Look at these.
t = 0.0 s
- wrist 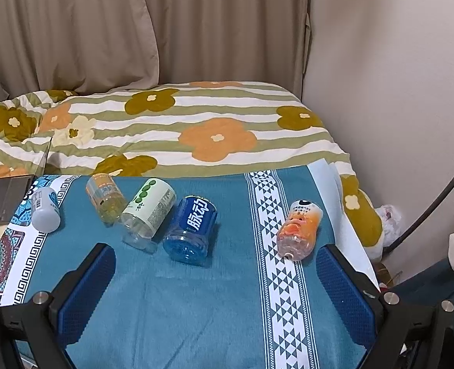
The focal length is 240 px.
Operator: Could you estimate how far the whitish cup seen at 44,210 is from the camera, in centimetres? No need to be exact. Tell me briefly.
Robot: Maybe 33 centimetres.
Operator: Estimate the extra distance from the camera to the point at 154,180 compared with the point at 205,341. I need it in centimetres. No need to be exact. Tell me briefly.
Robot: Around 12 centimetres, I think.
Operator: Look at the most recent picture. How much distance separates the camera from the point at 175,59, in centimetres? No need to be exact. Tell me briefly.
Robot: Roughly 129 centimetres from the viewpoint.
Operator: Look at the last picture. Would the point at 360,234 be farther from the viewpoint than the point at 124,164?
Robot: no
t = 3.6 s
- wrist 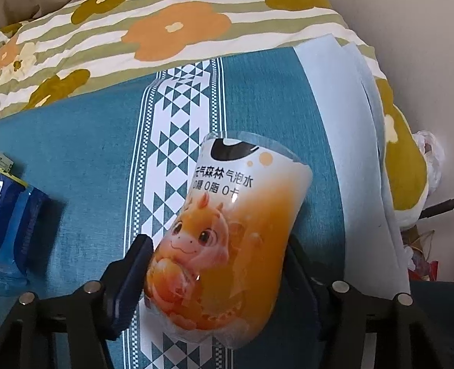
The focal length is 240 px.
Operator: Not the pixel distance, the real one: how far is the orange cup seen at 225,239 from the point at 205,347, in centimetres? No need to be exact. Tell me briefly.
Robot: That's roughly 8 centimetres.
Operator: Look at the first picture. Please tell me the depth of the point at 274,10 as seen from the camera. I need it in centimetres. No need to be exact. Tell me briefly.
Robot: It's roughly 113 centimetres from the lens.
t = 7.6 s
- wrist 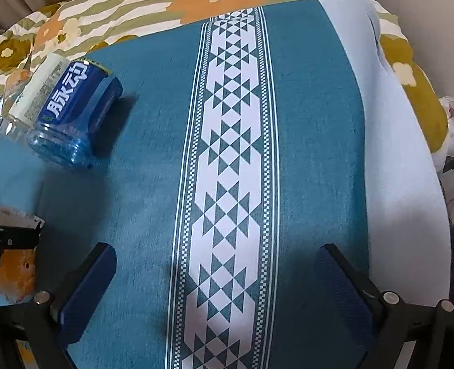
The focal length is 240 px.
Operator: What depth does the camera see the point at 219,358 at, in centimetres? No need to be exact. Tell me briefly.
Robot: Its depth is about 13 centimetres.
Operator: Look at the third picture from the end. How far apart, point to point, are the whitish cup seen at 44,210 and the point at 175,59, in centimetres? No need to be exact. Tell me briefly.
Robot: Around 126 centimetres.
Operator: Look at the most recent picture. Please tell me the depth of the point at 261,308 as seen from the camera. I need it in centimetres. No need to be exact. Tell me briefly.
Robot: Approximately 13 centimetres.
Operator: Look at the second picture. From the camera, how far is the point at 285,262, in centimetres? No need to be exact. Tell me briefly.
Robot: I'd estimate 10 centimetres.
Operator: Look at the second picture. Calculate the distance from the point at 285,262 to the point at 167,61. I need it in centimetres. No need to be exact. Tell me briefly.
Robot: 50 centimetres or so.
